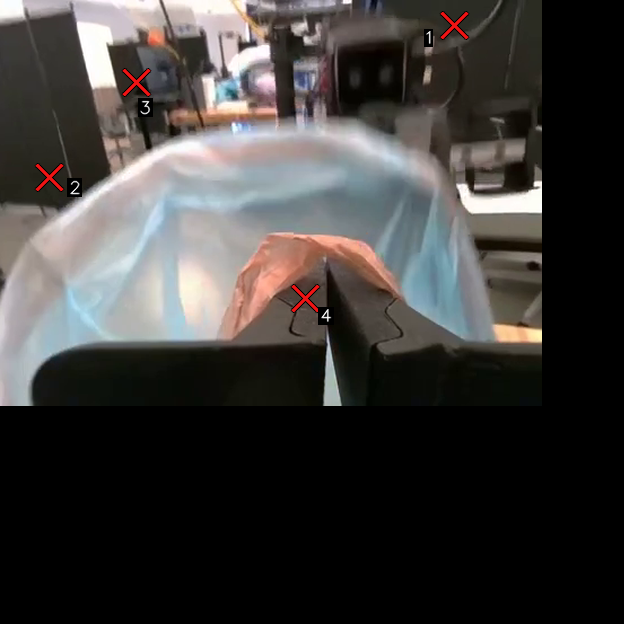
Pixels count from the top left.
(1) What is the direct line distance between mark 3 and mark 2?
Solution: 1.23 metres
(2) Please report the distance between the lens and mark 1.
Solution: 1.97 metres
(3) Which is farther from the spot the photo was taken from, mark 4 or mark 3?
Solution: mark 3
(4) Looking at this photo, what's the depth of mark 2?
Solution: 3.55 metres
